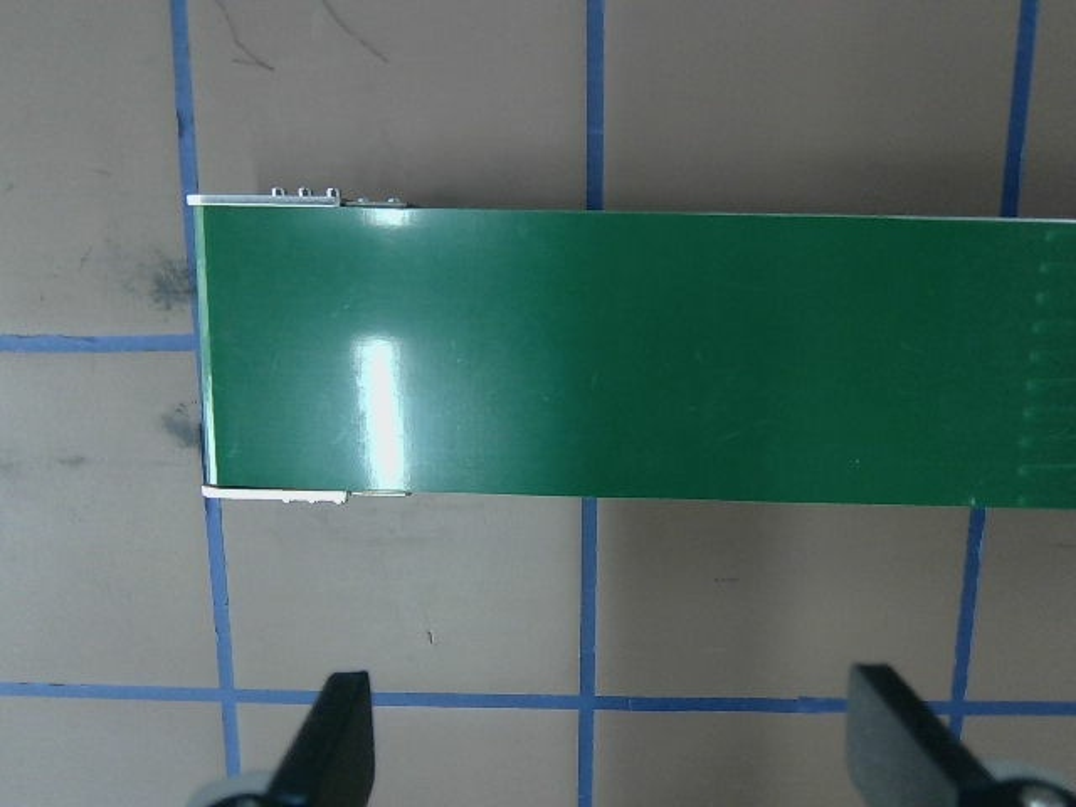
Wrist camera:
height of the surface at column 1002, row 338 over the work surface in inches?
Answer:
About 2.7 inches.
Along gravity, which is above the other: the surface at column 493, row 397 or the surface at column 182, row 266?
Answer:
The surface at column 493, row 397.
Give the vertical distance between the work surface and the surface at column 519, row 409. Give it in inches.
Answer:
About 2.7 inches.
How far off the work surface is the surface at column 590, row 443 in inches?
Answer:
About 2.7 inches.
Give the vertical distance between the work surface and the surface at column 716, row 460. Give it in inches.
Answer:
About 2.7 inches.
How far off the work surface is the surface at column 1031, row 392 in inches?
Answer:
About 2.7 inches.
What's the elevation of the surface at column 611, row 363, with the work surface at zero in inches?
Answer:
About 2.7 inches.
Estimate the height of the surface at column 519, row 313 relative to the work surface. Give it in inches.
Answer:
About 2.7 inches.
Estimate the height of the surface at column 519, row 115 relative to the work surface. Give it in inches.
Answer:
About 0.0 inches.
